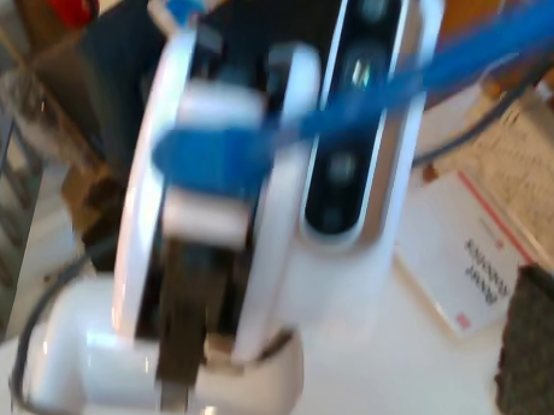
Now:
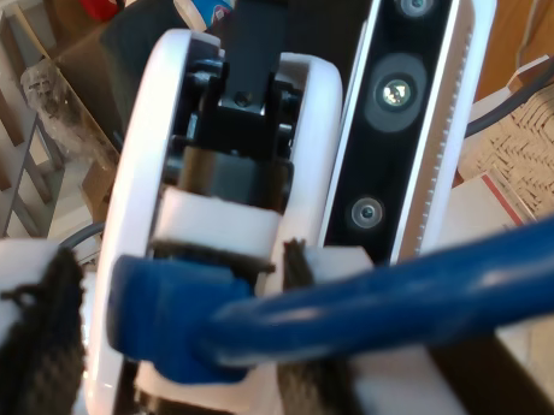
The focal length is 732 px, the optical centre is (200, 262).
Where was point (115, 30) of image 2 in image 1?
[91, 36]
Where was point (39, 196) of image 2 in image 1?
[17, 201]
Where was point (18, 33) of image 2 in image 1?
out of view
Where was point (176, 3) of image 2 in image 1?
[149, 9]
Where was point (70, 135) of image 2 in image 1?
[48, 139]
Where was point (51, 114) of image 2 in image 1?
[28, 119]
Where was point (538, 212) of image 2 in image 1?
[511, 205]
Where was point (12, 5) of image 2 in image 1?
out of view
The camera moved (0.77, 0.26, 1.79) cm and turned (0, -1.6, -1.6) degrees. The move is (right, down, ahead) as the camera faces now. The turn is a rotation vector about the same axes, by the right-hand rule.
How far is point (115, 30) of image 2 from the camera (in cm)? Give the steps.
Match in image 1: (91, 36)
Lens distortion: small
Without the rotation = (91, 36) rotated by (0, 1.6, 1.6) degrees = (118, 34)
Shift in y = 34 - 30 = 4 px, too small to triangulate
Depth by eye ≈ 184.7 cm
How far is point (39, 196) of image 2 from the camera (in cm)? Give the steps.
Match in image 1: (17, 201)
Lens distortion: small
Without the rotation = (17, 201) rotated by (0, 1.6, 1.6) degrees = (40, 197)
Shift in x = 40 - 39 = 1 px, too small to triangulate
Depth by eye ≈ 409.9 cm
